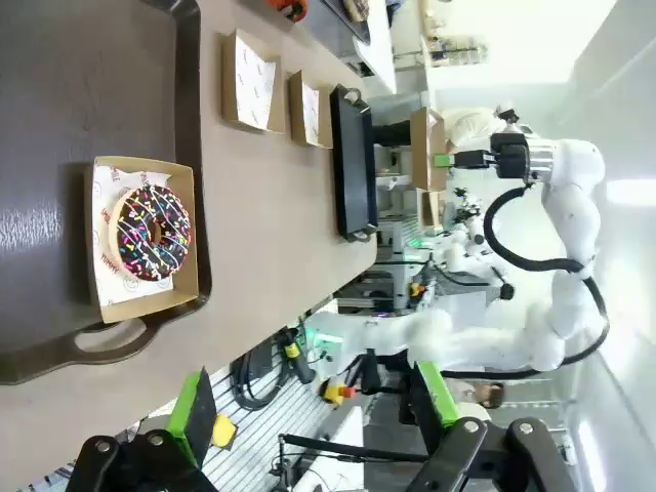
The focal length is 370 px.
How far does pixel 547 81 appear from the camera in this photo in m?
3.52

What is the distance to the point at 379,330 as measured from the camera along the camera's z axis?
3.444 feet

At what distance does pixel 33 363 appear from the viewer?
0.744 ft

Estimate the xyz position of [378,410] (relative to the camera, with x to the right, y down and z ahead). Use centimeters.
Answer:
(63.3, 173.5, 383.3)

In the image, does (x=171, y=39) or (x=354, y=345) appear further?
(x=354, y=345)

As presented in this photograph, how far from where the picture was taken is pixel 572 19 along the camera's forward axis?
3002mm

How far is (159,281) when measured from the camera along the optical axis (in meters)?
0.37

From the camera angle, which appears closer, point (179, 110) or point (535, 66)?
point (179, 110)

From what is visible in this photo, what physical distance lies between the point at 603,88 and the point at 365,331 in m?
3.71

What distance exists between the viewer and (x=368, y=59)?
47.76 inches

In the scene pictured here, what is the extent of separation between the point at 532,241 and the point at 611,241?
115.8cm

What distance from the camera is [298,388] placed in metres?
1.00

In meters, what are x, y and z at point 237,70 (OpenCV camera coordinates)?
(-0.131, -0.285, 0.520)

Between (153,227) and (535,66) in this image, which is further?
(535,66)

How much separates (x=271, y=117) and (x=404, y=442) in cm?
386.2

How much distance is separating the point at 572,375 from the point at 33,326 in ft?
15.34

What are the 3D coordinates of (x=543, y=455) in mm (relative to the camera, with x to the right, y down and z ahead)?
(58, 53, 74)

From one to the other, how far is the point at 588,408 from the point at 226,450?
12.637 ft

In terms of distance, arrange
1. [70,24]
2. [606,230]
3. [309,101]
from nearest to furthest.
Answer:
1. [70,24]
2. [309,101]
3. [606,230]

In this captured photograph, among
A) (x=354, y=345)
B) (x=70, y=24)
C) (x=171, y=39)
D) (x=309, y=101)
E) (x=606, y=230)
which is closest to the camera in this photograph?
(x=70, y=24)

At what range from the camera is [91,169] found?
0.884ft

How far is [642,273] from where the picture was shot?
2265 millimetres

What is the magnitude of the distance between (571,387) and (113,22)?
4745 millimetres
